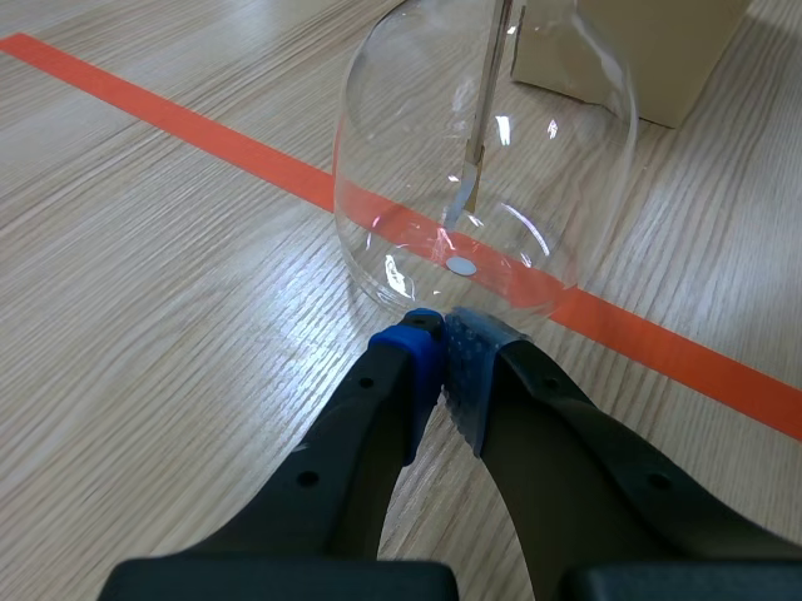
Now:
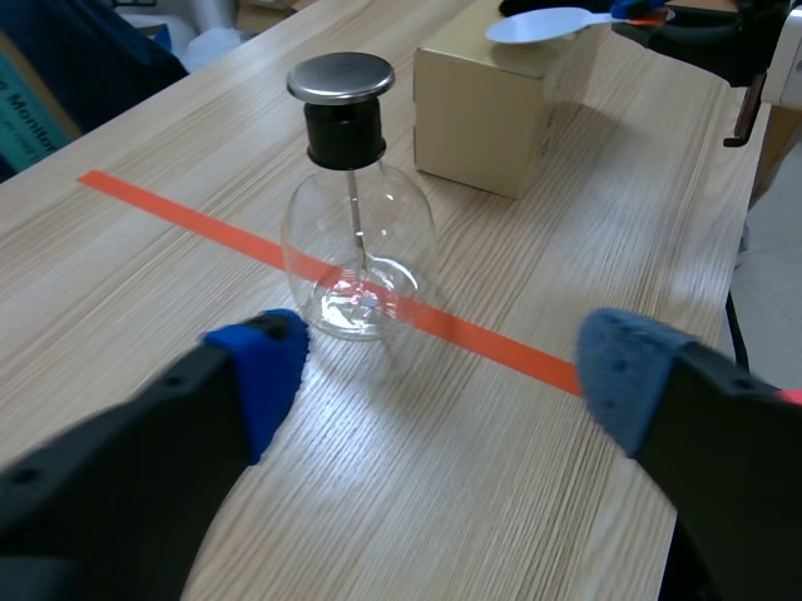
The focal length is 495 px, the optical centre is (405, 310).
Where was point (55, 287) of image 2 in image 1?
out of view
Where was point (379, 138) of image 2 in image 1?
out of view
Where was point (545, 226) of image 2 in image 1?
[725, 169]
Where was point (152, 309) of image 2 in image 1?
[86, 251]
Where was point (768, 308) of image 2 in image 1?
out of view
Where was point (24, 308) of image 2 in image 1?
out of view
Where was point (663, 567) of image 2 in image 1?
out of view
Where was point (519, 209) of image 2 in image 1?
[679, 142]
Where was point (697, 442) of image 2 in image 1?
on the gripper
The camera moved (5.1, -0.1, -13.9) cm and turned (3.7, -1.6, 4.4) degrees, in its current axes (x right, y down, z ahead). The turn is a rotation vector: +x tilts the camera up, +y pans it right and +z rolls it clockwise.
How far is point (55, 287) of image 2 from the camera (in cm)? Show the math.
Same point in image 1: out of view, so can't triangulate
Estimated depth ≈ 36.2 cm
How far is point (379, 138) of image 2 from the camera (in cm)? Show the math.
Same point in image 1: out of view, so can't triangulate
Estimated depth ≈ 24.3 cm
